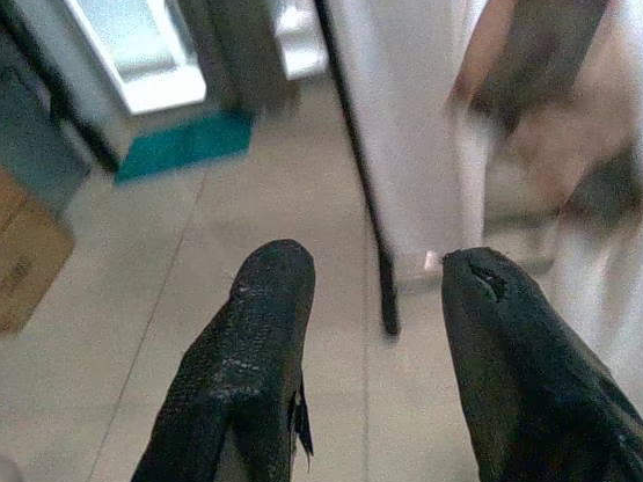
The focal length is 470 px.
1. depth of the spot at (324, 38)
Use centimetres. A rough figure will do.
roughly 76 cm
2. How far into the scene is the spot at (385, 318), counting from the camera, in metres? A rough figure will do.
roughly 0.99 m
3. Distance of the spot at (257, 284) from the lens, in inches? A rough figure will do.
roughly 3 in
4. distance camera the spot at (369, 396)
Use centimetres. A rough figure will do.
roughly 91 cm
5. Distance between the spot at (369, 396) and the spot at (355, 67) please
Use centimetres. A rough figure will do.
roughly 60 cm
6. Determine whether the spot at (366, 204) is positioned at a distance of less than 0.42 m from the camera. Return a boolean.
false
